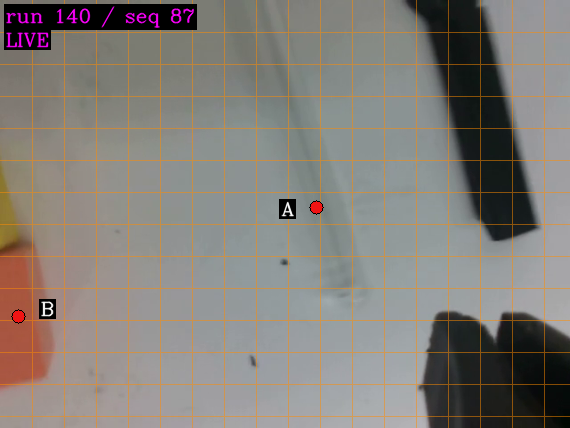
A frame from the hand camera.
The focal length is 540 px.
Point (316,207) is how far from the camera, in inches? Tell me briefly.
Roughly 8.6 inches from the viewpoint.
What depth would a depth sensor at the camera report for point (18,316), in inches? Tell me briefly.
It's roughly 6.7 inches from the lens.
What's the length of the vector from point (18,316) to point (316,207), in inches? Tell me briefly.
Looks like 4.5 inches.
